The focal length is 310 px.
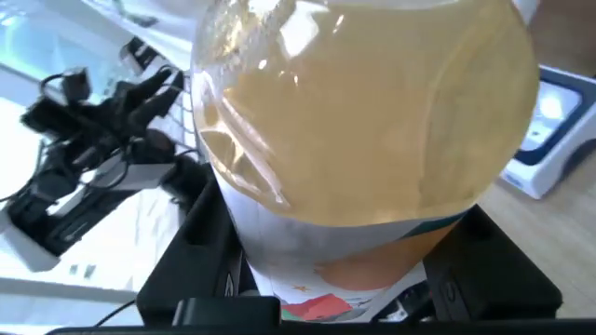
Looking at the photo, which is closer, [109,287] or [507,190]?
[507,190]

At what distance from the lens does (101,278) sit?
1726mm

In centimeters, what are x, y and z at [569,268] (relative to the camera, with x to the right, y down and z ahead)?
(25.6, 9.8, 28.9)

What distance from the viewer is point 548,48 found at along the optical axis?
38.4 centimetres

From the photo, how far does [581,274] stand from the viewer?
0.281 meters

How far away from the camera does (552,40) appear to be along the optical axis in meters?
0.386

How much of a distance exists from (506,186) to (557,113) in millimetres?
97

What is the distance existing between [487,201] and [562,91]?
0.136m

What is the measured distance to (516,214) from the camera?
1.104 ft

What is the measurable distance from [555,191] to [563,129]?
0.074 meters

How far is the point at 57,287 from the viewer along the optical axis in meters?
1.523

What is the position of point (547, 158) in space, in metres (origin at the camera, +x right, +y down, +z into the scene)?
(0.232, -0.007, 0.285)

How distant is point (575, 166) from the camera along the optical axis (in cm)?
30.2

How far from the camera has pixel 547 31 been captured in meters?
0.395

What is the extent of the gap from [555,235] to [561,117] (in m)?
0.118

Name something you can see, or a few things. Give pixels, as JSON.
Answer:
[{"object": "bottle", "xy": [362, 121]}]
